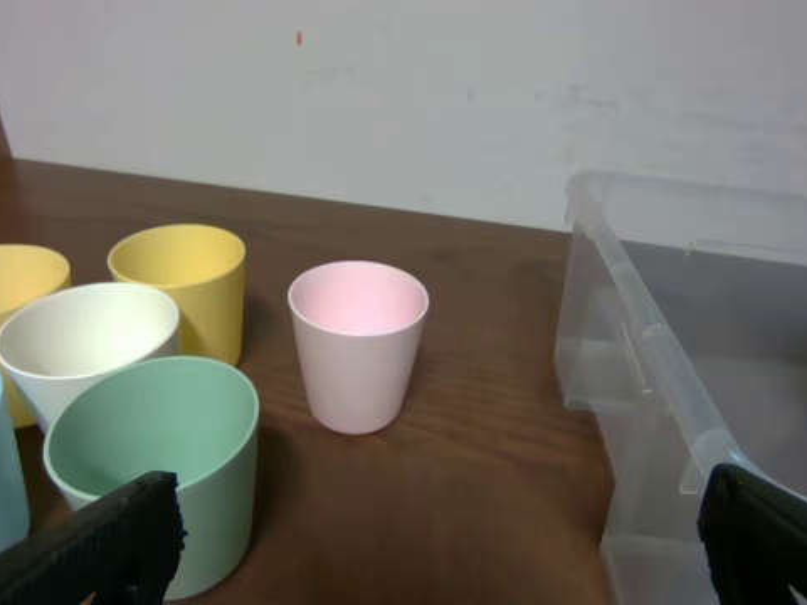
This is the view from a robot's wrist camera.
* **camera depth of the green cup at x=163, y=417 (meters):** 0.254
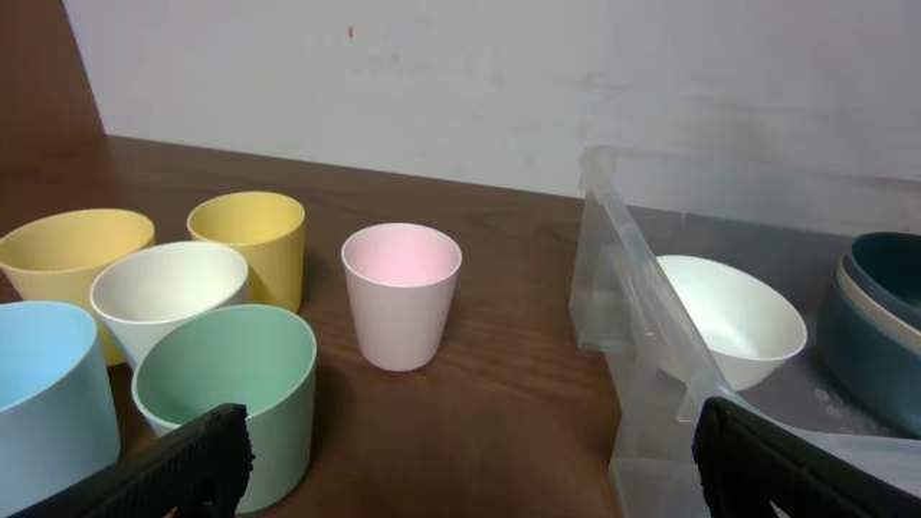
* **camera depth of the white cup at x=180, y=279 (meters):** 0.291
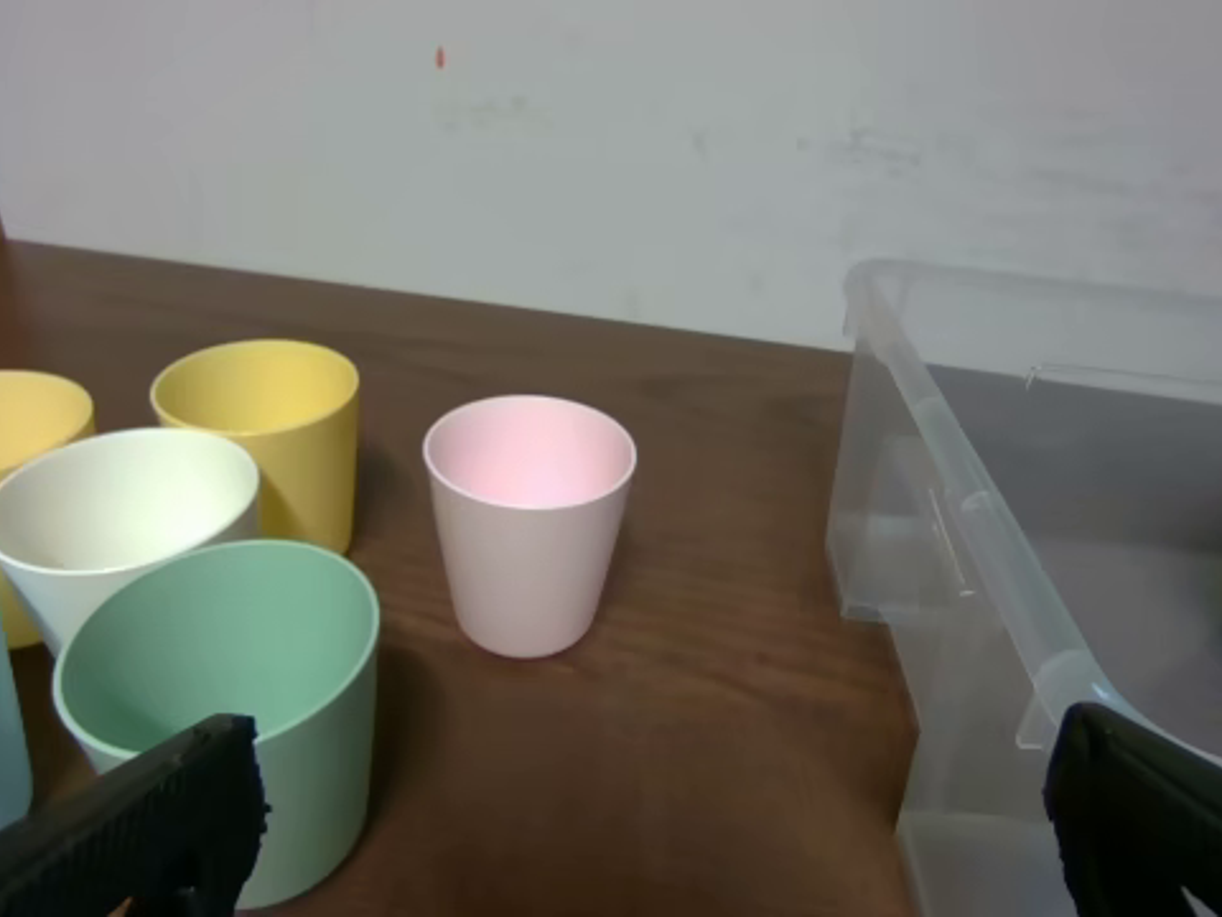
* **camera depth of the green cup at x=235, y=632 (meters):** 0.254
